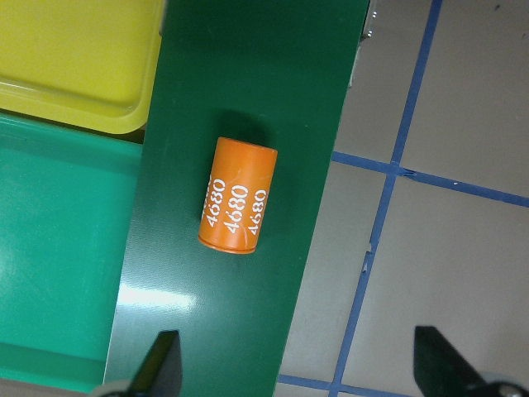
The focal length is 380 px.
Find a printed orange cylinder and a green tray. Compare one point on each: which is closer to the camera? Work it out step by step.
Printed orange cylinder: pixel (243, 167), depth: about 26.9 cm
Green tray: pixel (69, 181), depth: about 37.0 cm
Compare the depths: 26.9 < 37.0
Answer: printed orange cylinder
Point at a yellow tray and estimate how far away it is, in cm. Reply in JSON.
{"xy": [79, 58], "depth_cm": 35.5}
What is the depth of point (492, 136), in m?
0.392
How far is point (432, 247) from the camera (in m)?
0.407
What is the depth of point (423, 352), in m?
0.136
